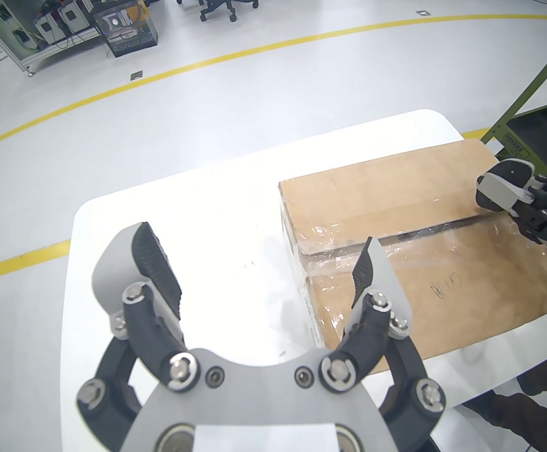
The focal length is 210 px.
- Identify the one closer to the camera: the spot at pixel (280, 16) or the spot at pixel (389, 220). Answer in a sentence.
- Comparing how far the spot at pixel (280, 16) and the spot at pixel (389, 220) are from the camera, the nearer is the spot at pixel (389, 220).
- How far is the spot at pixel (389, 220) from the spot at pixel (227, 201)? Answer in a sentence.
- The spot at pixel (389, 220) and the spot at pixel (227, 201) sit about 331 millimeters from each other.
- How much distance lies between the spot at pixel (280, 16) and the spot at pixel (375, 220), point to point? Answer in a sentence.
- Measured point to point, the spot at pixel (280, 16) and the spot at pixel (375, 220) are 2730 millimeters apart.
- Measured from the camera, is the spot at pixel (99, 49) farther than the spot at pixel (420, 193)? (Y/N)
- Y.
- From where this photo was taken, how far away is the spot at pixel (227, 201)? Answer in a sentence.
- The camera depth at the spot at pixel (227, 201) is 478 millimeters.
